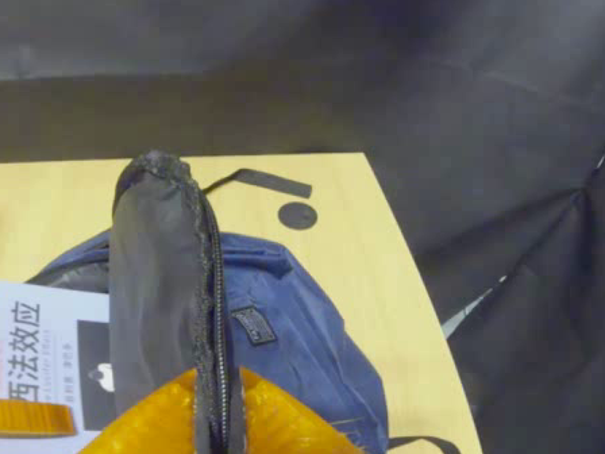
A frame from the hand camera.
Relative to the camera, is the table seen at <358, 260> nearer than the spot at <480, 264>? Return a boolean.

true

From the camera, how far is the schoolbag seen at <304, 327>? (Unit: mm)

459 millimeters

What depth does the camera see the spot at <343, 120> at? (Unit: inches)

27.4 inches

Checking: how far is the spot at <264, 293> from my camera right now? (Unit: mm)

484 millimeters

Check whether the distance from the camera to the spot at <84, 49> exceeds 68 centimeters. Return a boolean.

false

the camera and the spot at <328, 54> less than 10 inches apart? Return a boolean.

false

